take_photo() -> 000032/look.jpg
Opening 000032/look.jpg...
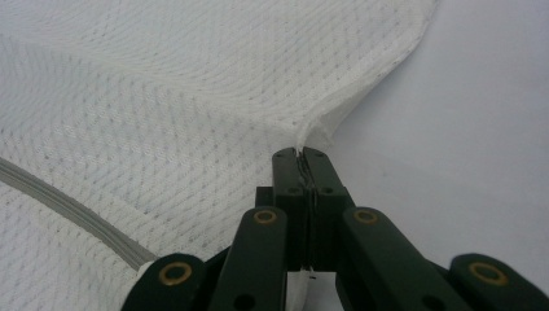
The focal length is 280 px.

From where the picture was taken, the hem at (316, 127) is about 117 mm away.
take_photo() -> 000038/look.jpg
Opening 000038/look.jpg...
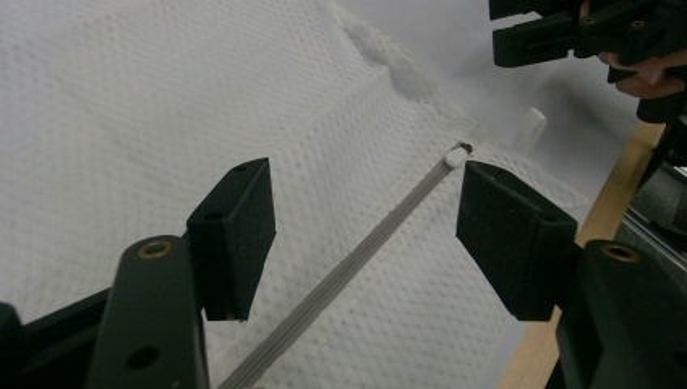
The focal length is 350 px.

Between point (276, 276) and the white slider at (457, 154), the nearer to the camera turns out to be point (276, 276).
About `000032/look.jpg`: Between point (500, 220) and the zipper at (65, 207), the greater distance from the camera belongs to the zipper at (65, 207).
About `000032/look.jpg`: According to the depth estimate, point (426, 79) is 134 mm from the camera.
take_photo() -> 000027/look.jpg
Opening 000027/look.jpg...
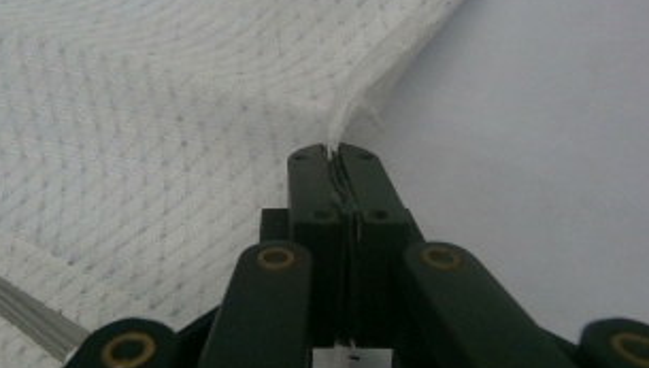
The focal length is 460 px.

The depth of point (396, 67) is 129 mm.
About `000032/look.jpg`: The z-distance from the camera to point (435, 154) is 124 mm.
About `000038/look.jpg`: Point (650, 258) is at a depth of 70 mm.
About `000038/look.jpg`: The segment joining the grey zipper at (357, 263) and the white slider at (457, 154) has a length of 101 mm.
